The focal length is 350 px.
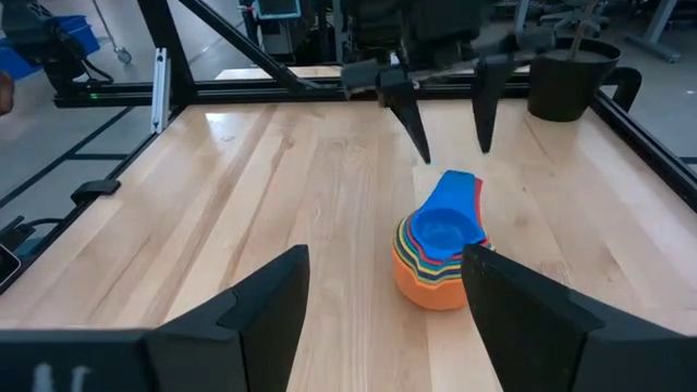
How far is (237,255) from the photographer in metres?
0.368

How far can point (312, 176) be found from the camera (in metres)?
0.469

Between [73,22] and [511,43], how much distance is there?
13.928 feet

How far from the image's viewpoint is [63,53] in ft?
2.147

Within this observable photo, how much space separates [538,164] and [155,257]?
1.558ft

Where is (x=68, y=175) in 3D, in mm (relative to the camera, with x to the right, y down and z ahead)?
(-1626, -135, 2004)

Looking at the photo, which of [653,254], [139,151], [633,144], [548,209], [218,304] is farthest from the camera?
[139,151]

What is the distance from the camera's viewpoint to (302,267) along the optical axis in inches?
3.61

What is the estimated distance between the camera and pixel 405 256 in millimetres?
284

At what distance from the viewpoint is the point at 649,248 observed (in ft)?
1.116

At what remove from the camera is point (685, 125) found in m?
1.952

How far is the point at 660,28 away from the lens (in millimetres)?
2795

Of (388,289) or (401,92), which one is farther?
(388,289)

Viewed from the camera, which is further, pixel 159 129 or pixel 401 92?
pixel 159 129

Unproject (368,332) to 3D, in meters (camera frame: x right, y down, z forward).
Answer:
(0.016, 0.112, 0.294)

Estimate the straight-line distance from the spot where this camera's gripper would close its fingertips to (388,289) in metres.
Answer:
0.228

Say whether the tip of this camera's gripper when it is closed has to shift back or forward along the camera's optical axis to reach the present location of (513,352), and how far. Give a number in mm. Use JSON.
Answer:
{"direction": "back", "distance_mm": 31}

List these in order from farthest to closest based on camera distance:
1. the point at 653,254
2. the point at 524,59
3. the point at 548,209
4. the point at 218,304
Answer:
1. the point at 548,209
2. the point at 653,254
3. the point at 524,59
4. the point at 218,304

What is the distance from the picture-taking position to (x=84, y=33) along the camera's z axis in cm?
322.5

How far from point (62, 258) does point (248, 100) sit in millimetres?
396

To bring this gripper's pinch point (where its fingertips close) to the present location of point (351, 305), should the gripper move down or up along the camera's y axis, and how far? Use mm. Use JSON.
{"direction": "down", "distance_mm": 77}

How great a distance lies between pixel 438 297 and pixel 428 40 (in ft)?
0.679

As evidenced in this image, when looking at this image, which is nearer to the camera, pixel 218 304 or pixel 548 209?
pixel 218 304

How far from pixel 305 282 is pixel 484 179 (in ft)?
1.291

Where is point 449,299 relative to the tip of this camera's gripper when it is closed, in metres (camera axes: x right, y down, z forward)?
(0.072, 0.065, 0.181)

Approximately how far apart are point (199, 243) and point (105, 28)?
4.231 meters

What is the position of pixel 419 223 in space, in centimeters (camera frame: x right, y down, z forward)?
(5.7, 2.0, 28.9)
